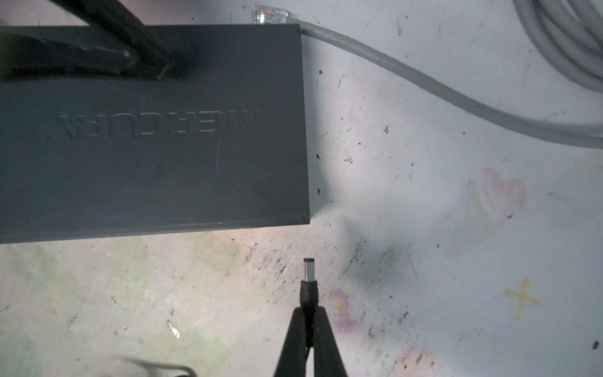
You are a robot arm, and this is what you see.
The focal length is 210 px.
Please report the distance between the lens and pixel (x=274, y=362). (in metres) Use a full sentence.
In this image, the depth of pixel (x=274, y=362) is roughly 0.133 m.
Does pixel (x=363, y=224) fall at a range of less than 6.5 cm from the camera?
no
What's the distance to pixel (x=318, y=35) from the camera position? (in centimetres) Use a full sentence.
The distance between the lens and pixel (x=318, y=35) is 14.4 cm.
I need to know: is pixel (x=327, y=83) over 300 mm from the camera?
no
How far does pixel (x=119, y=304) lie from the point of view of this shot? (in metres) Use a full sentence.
The estimated depth of pixel (x=119, y=304) from the camera is 0.129 m.
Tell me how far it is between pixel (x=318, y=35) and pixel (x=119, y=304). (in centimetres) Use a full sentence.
The distance from pixel (x=318, y=35) to pixel (x=119, y=304) is 20.5 cm.
